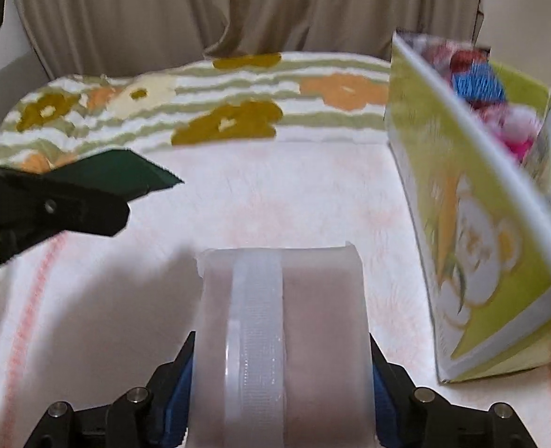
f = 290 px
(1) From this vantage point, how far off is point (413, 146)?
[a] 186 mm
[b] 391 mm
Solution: a
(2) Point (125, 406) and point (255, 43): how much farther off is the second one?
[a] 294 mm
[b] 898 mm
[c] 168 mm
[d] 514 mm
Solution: b
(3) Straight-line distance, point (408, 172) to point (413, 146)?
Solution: 25 mm.
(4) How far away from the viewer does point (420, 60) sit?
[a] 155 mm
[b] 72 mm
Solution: a
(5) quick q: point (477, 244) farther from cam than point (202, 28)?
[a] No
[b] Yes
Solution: a
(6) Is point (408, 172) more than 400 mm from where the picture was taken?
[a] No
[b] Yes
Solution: a
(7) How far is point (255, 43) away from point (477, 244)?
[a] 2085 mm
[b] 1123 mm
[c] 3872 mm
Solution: b
